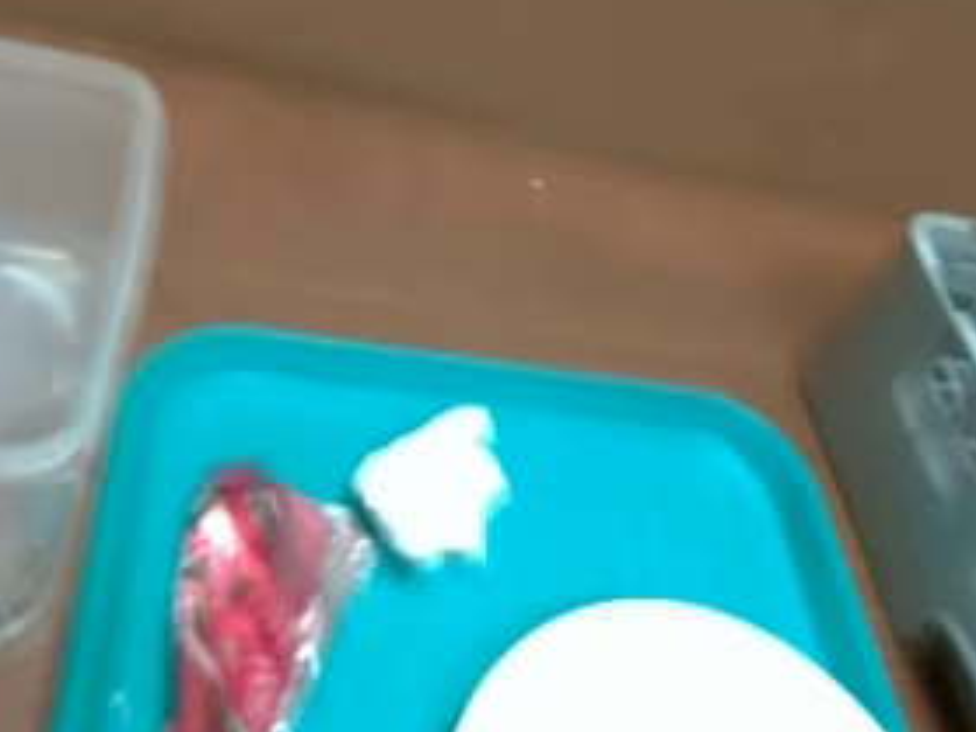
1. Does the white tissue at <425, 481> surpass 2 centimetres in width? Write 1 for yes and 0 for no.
1
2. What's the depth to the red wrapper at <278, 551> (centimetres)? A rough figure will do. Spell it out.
Forty centimetres.
